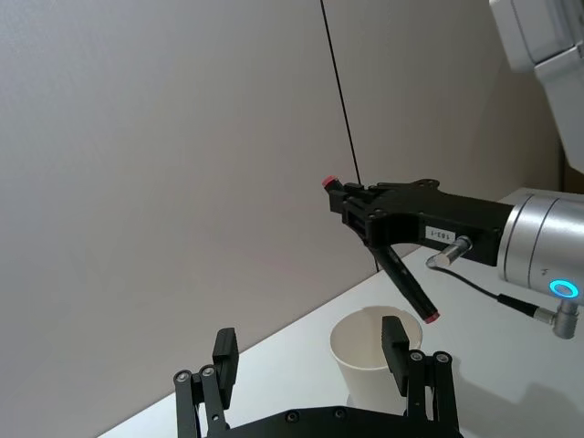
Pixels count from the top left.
does the camera sit more than 0.3 m from the point at (381, 78)
(yes/no)
=> yes
Camera distance of the point at (103, 164) in m? Roughly is fine.
=> around 0.39 m
how far away is the point at (198, 29) from the camera in this shot
Report lengths in m. Roughly is fine.
=> around 0.41 m
Which has the lower depth value, the point at (278, 203) or the point at (394, 176)?
=> the point at (278, 203)
By what amount is the point at (332, 229) deeper than the point at (109, 321) in m? Roughly is fine.
=> around 0.13 m
If you measured straight from the point at (381, 78) to the point at (198, 29) with a ruler, what would you get in m? Roughly is fine.
=> around 0.27 m
